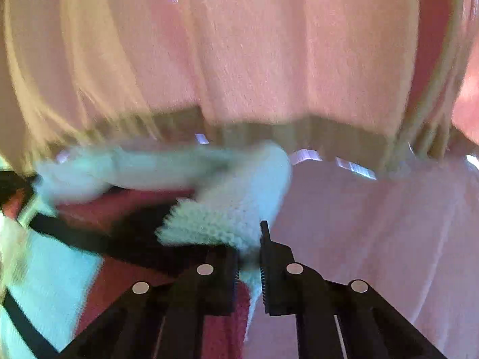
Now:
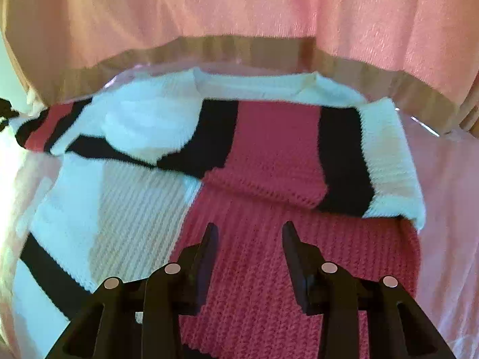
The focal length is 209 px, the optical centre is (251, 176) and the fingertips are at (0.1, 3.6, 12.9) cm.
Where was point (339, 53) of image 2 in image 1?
[219, 119]
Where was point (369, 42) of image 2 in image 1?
[251, 97]
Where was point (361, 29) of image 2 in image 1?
[233, 86]
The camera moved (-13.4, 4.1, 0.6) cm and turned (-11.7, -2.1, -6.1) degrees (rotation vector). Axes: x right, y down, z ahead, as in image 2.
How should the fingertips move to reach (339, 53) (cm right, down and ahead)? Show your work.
In image 1: (219, 119)
Lens distortion: too large to triangulate
Estimated depth ≈ 22.0 cm
Right of the camera ≈ 11.5 cm
Down from the camera ≈ -15.9 cm
Offset = (right, down, depth) − fingertips = (11.5, -15.9, 22.0) − (0.1, 3.6, 12.9) = (11.4, -19.5, 9.1) cm
Would closing now pinch that exact spot? no
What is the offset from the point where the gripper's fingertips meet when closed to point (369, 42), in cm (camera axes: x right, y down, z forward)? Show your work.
In image 1: (251, 97)
Lens distortion: too large to triangulate
Estimated depth ≈ 19.7 cm
Right of the camera ≈ 15.3 cm
Down from the camera ≈ -17.3 cm
Offset = (right, down, depth) − fingertips = (15.3, -17.3, 19.7) − (0.1, 3.6, 12.9) = (15.2, -20.9, 6.8) cm
Would closing now pinch that exact spot? no
